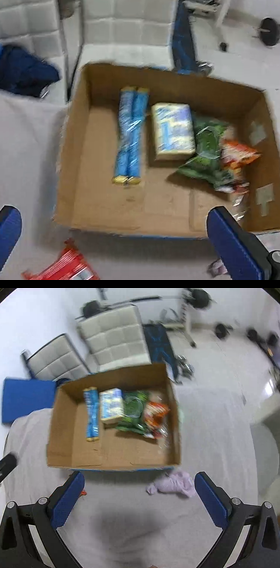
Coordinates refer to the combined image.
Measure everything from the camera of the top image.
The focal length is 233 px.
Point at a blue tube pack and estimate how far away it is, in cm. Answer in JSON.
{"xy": [134, 137], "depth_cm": 40.4}
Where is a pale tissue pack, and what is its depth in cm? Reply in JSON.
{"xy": [174, 129], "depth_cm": 38.5}
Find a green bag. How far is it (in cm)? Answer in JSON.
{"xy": [206, 156], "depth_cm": 36.5}
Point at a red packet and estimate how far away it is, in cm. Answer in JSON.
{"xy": [61, 276], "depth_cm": 30.5}
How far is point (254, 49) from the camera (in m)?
1.673
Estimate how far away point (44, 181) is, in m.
0.388
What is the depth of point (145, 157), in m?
0.411
